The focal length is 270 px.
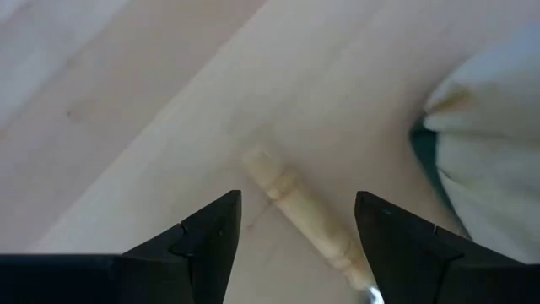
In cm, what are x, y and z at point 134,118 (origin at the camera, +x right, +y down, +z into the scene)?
(-6.9, -1.8, 13.6)

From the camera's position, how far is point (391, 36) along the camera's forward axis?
15.2 cm

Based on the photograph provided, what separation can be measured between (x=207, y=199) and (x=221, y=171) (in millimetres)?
16

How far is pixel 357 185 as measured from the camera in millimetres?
149

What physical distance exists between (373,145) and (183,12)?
122mm

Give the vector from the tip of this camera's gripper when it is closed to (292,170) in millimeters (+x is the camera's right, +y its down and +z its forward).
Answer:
(0, -11, 36)

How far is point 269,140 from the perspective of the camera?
14.4cm

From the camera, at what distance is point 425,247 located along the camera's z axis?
64 millimetres

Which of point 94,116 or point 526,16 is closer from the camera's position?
point 94,116

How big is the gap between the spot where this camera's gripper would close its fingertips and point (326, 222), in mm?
38

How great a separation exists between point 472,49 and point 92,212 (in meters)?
0.226

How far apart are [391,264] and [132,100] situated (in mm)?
134

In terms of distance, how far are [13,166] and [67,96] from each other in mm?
42

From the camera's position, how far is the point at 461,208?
14.9 centimetres

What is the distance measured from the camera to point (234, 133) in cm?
14.2

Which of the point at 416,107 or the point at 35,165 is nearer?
the point at 35,165

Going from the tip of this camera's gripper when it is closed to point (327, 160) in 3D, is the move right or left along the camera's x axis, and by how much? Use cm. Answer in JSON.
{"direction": "right", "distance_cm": 2.0}

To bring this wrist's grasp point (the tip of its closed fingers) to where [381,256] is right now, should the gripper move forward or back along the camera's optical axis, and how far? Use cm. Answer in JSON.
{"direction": "back", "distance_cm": 2.5}

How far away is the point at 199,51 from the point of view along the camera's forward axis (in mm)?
140

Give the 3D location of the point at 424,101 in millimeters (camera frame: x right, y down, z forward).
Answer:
(86, -30, 154)

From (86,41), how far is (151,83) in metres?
0.037

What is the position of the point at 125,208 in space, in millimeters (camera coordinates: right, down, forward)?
(-74, 27, 136)

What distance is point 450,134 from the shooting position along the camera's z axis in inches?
5.75

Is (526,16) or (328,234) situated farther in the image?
(526,16)

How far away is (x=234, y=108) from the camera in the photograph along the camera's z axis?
0.142 meters
